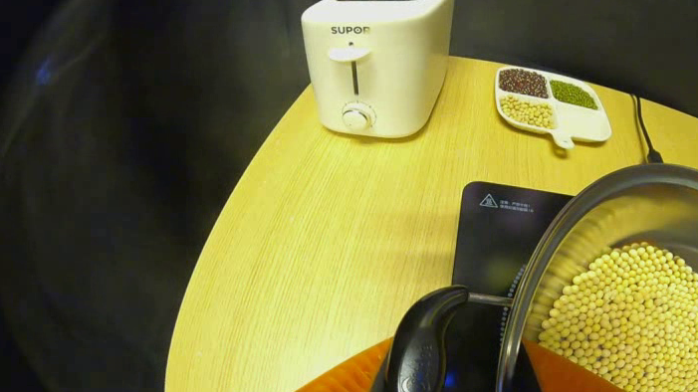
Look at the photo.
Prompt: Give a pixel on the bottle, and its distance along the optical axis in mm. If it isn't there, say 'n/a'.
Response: n/a

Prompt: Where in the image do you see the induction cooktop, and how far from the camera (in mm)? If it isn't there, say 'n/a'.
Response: (507, 230), 206 mm

